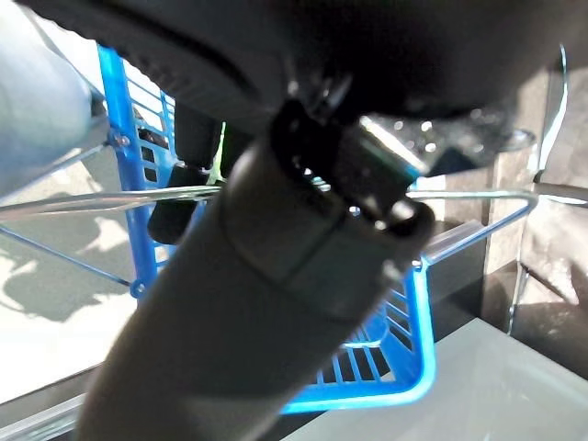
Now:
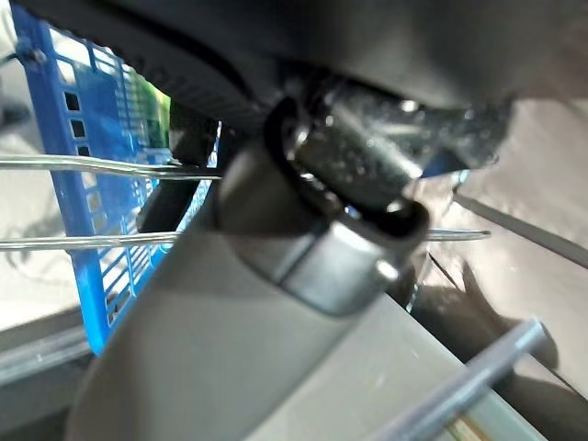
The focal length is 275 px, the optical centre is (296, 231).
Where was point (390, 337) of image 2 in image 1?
[497, 369]
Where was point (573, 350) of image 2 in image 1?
out of view
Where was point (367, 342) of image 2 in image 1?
[470, 377]
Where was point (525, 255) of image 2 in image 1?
out of view
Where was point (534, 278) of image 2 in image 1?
out of view
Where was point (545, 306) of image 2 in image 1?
out of view
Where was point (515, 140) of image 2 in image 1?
out of view
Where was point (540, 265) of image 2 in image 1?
out of view
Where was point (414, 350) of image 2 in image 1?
[536, 382]
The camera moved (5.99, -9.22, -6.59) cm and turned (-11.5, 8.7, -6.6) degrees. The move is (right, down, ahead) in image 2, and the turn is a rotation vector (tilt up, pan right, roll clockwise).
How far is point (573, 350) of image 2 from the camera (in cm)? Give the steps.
Match in image 1: out of view, so can't triangulate
Depth by eye: about 73.7 cm
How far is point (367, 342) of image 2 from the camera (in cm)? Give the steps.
Match in image 1: (470, 377)
Lens distortion: small
Corrected for the turn = (470, 377) rotated by (11.5, -8.7, 6.6) degrees = (393, 318)
Shift in x = 393 - 367 = 26 px
Pixels from centre = 393 - 296 = 97 px
Depth = (focal length * move right - pixels from centre * move ahead) / shift = (275 * 5.99 - 97 * (-6.59)) / 26 = (1647.25 - (-639.23)) / 26 = 2286.48 / 26 = 87.9 cm
